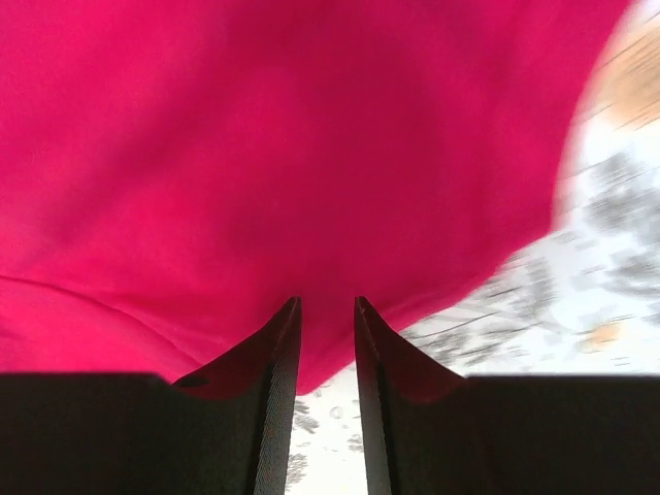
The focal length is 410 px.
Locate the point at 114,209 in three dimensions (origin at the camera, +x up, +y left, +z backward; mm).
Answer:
(14, 71, -133)

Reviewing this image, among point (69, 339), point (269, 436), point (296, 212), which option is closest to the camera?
point (269, 436)

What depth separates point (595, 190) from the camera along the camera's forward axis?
13.1 centimetres

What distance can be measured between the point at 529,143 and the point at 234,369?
0.108 metres

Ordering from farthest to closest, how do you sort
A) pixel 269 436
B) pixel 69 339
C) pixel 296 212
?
1. pixel 69 339
2. pixel 296 212
3. pixel 269 436

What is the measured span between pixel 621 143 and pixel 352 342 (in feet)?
0.377

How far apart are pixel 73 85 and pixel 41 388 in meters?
0.109

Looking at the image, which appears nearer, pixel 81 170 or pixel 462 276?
pixel 81 170

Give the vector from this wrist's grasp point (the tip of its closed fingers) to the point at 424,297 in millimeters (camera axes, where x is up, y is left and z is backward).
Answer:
(2, -37, -3)

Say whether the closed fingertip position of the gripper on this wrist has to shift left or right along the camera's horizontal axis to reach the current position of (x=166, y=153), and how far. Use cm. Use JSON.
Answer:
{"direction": "left", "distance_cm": 4.9}

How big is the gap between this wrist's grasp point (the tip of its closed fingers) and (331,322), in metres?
0.014

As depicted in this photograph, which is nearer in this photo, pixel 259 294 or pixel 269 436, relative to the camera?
pixel 269 436

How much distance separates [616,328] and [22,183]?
223mm

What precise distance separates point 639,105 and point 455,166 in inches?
2.11

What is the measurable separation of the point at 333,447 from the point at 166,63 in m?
0.190

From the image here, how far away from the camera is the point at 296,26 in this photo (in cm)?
10.7

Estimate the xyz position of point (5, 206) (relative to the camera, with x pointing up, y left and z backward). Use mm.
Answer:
(14, 103, -127)

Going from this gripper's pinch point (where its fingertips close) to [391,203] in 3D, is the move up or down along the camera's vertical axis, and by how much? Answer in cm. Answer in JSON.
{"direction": "up", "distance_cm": 3.5}

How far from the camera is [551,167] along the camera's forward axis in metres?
0.127

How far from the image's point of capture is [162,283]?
14.8 cm

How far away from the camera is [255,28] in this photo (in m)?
0.107

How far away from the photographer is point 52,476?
0.095 ft

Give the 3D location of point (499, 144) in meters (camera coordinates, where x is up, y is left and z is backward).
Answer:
(0.033, -0.052, -0.125)

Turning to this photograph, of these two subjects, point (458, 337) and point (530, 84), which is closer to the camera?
point (530, 84)

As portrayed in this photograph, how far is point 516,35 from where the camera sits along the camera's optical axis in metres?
0.108

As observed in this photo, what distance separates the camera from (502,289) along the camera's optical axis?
0.154m

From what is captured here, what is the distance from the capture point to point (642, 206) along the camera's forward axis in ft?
0.440
